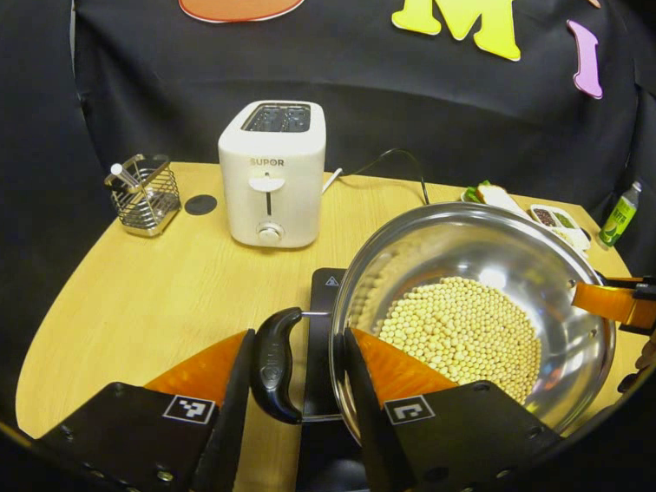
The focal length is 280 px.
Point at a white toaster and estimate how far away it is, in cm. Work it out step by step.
Pixel: (272, 138)
Opposite edges: (221, 170), (322, 176)
Apparent size = √((322 − 221)² + (176 − 170)²) = 101 px
True size ≈ 10.8 cm
Distance = focal length × true size ÷ apparent size = 280 × 10.8 ÷ 101 = 29.9 cm
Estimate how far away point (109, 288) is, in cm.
26.4
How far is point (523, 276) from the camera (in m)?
0.203
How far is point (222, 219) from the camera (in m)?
0.397
